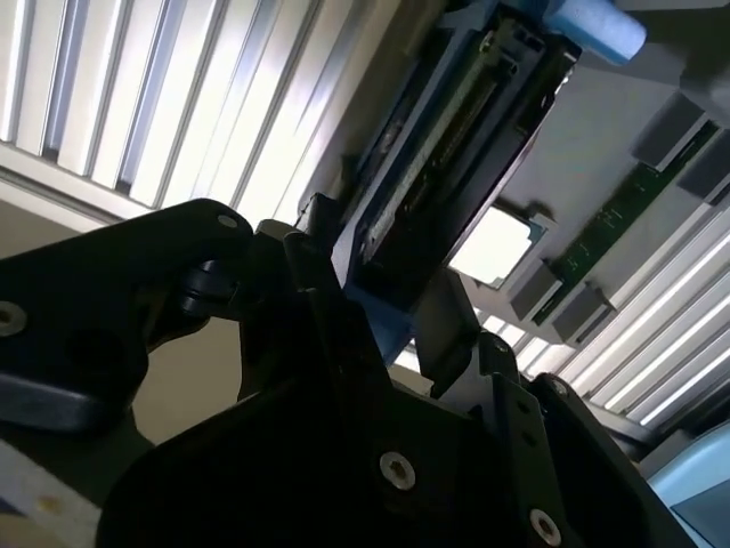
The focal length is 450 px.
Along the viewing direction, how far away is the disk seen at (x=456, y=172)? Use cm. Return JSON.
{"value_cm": 9.9}
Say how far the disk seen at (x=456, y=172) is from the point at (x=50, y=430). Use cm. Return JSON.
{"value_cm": 8.6}
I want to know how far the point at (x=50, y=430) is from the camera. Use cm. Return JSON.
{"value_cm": 6.0}
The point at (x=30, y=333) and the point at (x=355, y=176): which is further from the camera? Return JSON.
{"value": "point at (x=355, y=176)"}
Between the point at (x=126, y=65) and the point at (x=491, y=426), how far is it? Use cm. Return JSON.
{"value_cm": 24.4}
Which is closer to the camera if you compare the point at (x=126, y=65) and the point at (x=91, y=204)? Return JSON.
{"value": "point at (x=126, y=65)"}
